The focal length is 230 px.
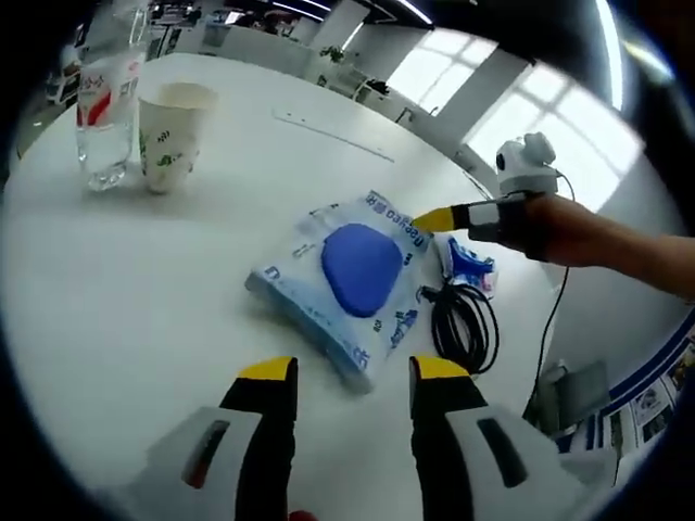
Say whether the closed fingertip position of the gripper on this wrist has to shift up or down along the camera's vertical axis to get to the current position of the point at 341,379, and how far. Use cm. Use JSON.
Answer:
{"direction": "down", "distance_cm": 2.9}

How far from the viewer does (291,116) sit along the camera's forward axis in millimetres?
361

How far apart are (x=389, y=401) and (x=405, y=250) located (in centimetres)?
15.9

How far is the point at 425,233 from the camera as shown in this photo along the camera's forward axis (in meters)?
0.27

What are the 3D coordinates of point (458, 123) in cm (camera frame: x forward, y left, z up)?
(236.4, -134.4, 174.3)

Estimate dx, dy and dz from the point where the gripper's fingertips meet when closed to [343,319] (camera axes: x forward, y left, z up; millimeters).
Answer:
(28, 5, 9)

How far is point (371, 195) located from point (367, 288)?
13.9cm

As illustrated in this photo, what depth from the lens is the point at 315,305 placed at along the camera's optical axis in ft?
0.48

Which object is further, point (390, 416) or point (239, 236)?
point (239, 236)

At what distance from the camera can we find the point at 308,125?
1.207 ft

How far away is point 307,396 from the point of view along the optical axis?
11.7 cm

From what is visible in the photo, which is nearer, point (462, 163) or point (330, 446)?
point (330, 446)

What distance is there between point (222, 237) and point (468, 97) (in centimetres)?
331.7

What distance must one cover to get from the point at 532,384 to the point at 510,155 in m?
0.38

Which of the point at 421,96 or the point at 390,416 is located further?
the point at 421,96

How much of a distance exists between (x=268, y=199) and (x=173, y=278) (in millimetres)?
118

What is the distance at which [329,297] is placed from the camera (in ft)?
0.52

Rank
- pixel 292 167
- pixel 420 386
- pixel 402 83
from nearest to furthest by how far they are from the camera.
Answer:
pixel 420 386, pixel 292 167, pixel 402 83

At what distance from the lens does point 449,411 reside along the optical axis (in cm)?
6.2

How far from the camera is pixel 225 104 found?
27.5cm

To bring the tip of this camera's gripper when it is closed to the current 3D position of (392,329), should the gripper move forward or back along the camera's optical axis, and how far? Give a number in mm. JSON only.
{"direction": "forward", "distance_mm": 48}

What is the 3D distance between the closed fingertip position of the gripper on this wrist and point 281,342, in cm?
4.3

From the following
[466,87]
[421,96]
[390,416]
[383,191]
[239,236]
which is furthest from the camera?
[421,96]

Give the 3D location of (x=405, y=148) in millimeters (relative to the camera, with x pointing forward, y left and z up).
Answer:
(678, -167, 361)

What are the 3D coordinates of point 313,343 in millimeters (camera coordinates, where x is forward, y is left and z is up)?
(142, 27, -56)

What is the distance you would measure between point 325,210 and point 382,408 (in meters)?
0.17

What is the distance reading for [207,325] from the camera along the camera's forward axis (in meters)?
0.11
